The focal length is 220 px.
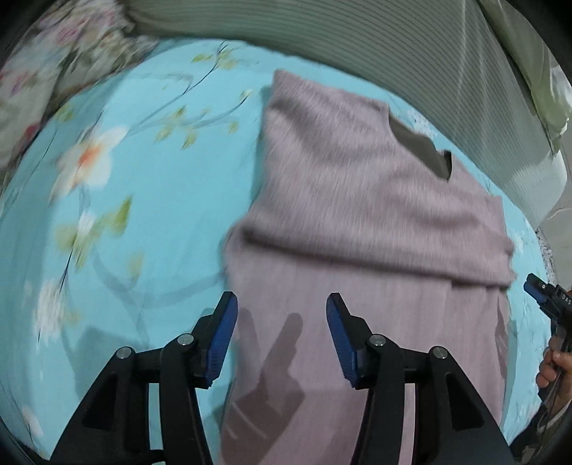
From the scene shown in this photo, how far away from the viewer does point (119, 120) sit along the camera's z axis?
0.162m

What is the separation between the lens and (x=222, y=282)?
0.462ft

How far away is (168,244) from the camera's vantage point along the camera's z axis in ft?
0.454

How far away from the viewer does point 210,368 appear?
6.7 cm

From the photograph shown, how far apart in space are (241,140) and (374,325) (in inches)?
7.76

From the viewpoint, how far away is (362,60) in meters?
0.260

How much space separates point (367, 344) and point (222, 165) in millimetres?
165

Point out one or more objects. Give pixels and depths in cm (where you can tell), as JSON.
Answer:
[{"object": "headboard", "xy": [358, 39]}, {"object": "folded garment", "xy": [358, 200]}, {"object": "bedsheet", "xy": [161, 200], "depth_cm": 14.8}]

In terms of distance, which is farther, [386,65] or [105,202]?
[386,65]

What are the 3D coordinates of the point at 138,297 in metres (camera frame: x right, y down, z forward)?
(-0.094, 0.038, 0.119)

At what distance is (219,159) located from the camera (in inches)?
6.84

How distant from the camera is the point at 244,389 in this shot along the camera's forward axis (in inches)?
4.69

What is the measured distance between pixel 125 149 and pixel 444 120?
477 millimetres

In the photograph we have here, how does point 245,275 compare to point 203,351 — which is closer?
point 203,351

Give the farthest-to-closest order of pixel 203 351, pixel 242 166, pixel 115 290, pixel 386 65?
pixel 386 65 > pixel 242 166 > pixel 115 290 > pixel 203 351

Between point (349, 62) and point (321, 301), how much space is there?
37.6 cm

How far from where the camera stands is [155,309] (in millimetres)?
120

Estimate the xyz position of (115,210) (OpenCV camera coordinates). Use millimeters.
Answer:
(-128, -23, 134)
